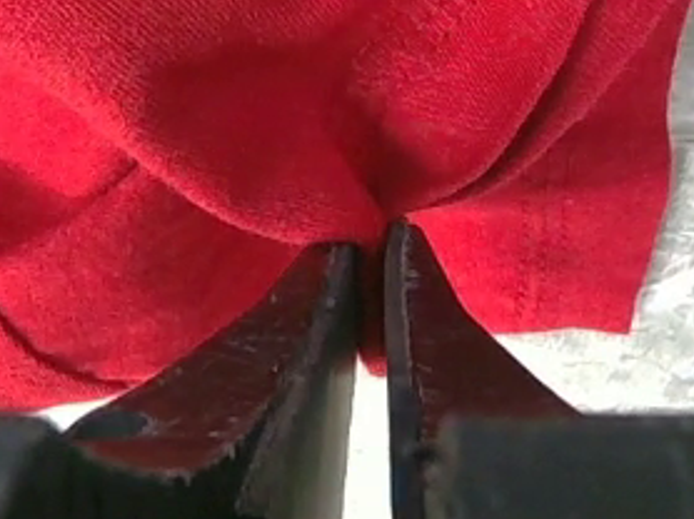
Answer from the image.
The point at (410, 106) is at a depth of 14cm.
Looking through the camera, the dark red t-shirt at pixel (213, 3) is about 13cm away.
The point at (343, 230) is at a depth of 15cm.
The distance of the point at (343, 230) from the dark red t-shirt at pixel (213, 3) is about 4cm.
